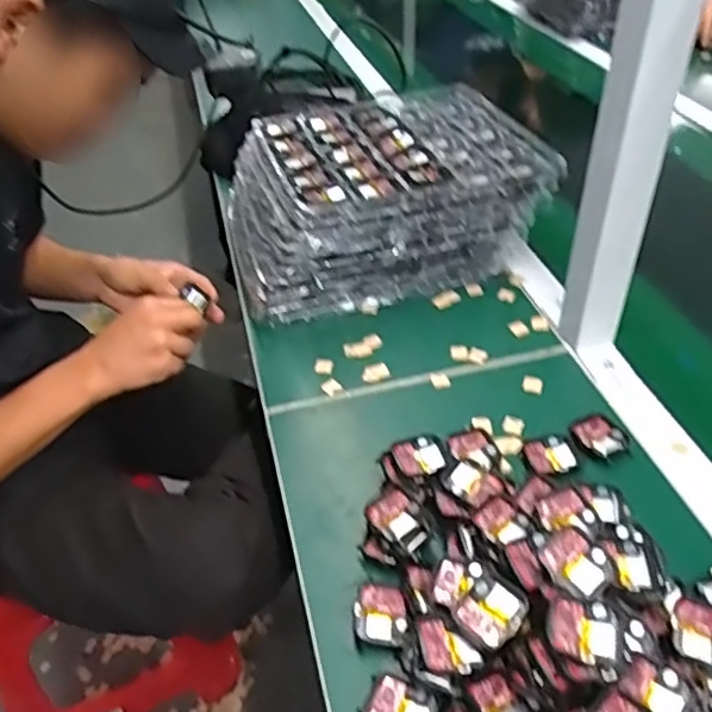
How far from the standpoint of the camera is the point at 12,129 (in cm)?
61.7

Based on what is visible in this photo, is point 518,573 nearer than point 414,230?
Yes

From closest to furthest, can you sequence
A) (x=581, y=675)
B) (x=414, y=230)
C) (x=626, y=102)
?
1. (x=581, y=675)
2. (x=626, y=102)
3. (x=414, y=230)

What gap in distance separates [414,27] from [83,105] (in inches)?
80.02

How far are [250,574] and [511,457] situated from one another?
0.796 ft

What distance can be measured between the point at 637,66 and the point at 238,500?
46.7 cm

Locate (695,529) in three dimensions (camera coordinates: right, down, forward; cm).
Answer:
(24.9, 12.7, 49.9)

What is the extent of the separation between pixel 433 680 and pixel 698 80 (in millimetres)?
1469

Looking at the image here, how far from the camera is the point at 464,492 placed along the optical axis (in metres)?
0.51

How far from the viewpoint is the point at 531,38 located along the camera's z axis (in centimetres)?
162.0

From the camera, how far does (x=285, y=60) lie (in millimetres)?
1056

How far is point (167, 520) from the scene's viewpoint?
620mm

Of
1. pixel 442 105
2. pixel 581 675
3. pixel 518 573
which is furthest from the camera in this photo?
pixel 442 105

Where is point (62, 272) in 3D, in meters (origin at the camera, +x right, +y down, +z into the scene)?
(-0.399, -0.114, 0.927)

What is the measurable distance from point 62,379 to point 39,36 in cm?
30.4

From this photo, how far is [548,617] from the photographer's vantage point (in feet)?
1.32

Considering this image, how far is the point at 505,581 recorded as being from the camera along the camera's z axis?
1.456 ft

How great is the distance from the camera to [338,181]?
2.303 feet

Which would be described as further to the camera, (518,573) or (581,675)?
(518,573)

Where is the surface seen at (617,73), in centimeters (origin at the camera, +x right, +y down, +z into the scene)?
(19.5, -21.1, 50.8)

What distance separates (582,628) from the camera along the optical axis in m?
0.40

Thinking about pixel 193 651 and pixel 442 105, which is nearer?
pixel 442 105

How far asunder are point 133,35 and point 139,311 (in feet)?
0.83
